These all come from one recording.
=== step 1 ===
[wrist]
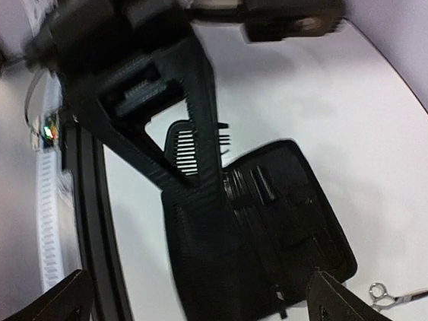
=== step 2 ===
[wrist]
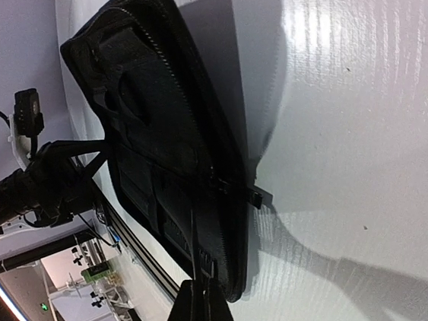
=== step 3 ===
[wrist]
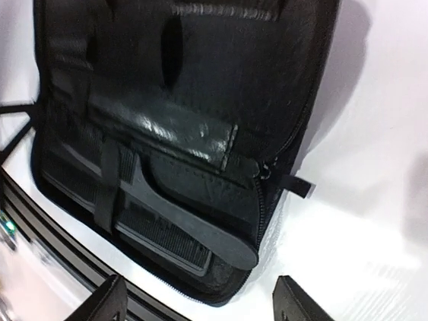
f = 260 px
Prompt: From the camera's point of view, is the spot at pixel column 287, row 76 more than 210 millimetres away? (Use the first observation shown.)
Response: Yes

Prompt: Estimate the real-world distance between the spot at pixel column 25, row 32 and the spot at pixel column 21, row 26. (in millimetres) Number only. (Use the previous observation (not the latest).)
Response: 20

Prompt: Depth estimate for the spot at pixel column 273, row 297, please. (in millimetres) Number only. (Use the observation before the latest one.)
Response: 153

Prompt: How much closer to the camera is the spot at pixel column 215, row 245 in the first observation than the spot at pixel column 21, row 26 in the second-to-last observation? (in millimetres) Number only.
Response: 166

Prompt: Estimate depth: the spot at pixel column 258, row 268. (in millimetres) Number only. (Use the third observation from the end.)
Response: 317

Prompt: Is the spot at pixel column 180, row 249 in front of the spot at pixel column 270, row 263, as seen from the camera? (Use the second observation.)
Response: No

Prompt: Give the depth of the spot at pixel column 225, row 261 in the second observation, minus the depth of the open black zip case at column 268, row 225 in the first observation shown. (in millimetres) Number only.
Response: -180

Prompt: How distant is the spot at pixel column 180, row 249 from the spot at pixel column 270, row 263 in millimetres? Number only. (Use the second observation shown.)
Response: 99

